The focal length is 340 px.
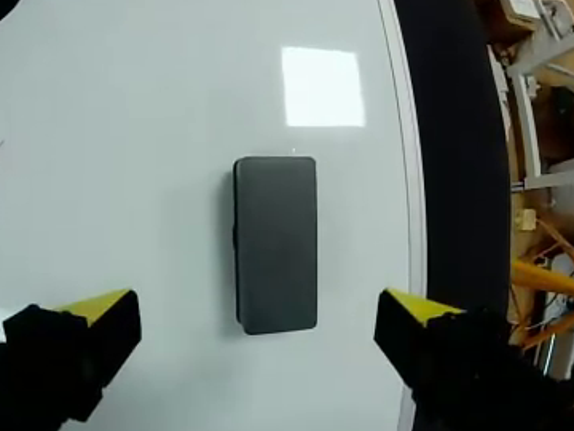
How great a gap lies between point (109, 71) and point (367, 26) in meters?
0.217

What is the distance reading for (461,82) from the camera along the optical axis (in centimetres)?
27.5

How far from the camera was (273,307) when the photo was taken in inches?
7.67

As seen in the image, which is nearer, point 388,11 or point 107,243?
point 107,243

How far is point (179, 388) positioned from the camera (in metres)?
0.224

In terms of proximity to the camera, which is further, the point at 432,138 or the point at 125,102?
the point at 432,138

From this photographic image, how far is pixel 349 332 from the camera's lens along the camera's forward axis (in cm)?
25.2

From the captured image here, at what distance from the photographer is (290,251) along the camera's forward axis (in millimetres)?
195

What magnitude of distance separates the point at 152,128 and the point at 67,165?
0.230 feet

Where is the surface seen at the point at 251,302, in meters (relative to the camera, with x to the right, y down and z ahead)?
(-0.020, 0.051, 0.193)

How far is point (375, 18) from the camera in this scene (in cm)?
25.4

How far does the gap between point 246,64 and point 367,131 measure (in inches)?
4.18

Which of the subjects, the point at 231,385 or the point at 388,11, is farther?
the point at 388,11

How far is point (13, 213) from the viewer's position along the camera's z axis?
194mm

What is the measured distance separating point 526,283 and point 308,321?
4.495 ft

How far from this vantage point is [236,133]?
230mm

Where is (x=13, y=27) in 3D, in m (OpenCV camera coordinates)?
(-0.236, -0.157, 0.184)

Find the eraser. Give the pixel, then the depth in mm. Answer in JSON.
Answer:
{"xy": [278, 243], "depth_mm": 193}
